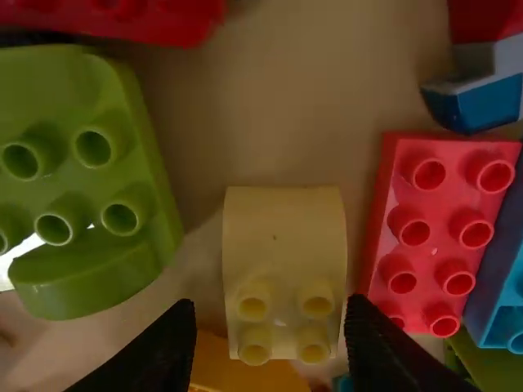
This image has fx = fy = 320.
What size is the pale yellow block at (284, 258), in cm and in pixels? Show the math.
Actual span ≈ 4.8 cm
Opposite edges: (284, 188), (284, 358)
Apparent span = 358 - 188 = 170 px
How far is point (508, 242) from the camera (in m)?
0.084
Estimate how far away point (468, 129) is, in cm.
7.5
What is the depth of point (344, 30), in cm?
7.8
